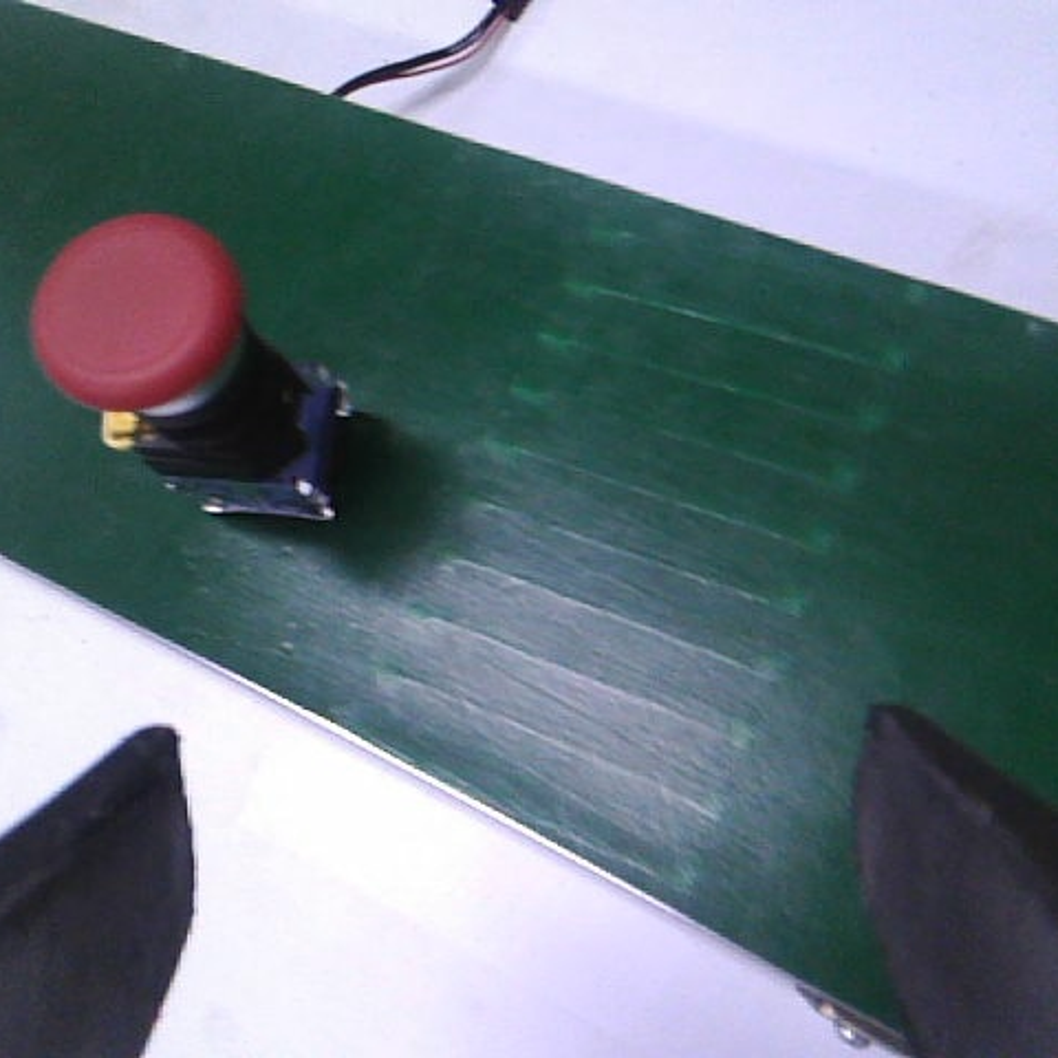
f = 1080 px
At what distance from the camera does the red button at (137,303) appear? About 18.5 centimeters.
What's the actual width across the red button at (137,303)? About 3.7 centimeters.
